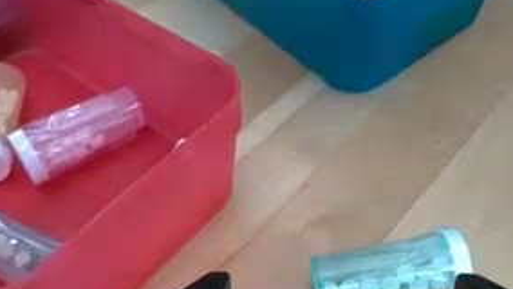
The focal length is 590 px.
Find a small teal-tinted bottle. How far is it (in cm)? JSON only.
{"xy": [387, 273], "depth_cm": 24.1}
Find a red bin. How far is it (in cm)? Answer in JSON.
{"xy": [120, 239], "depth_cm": 21.2}
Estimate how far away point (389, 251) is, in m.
0.24
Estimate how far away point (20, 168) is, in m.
0.29
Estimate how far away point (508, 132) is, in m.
0.30
